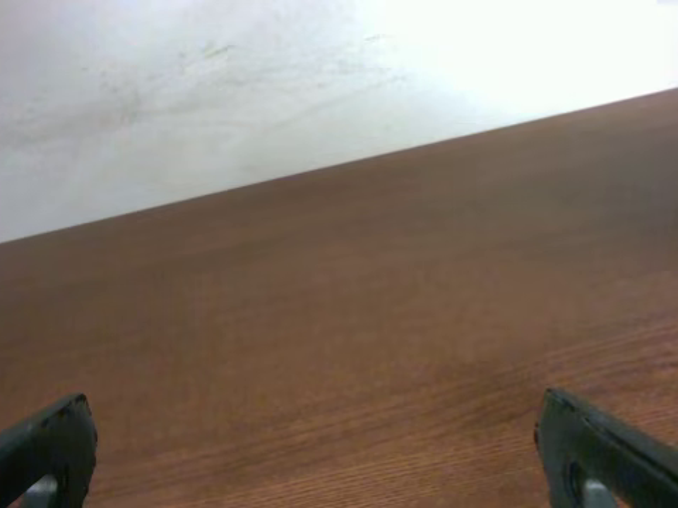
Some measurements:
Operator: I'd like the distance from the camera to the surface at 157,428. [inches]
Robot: Approx. 11.9 in.
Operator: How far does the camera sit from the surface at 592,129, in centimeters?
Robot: Approx. 57.2 cm.
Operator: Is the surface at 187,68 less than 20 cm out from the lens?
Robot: No.
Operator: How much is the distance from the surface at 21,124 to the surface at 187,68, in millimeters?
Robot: Approx. 213 mm.
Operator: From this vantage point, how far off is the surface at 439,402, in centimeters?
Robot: Approx. 28.3 cm.
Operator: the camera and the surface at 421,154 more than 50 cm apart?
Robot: Yes.
